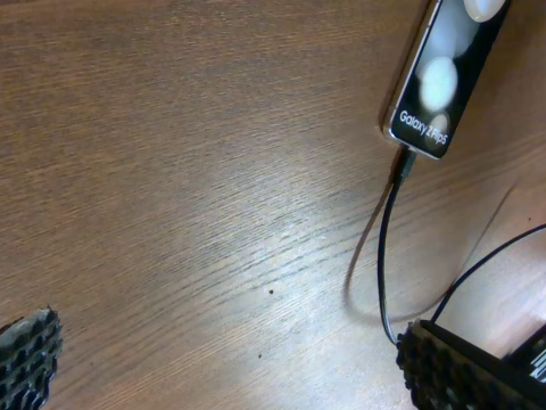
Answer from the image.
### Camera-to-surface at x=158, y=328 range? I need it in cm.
19.5 cm

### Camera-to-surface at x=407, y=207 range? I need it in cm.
29.1 cm

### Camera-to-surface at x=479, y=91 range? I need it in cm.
29.8 cm

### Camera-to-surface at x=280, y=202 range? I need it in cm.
21.7 cm

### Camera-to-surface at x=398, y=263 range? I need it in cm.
31.0 cm

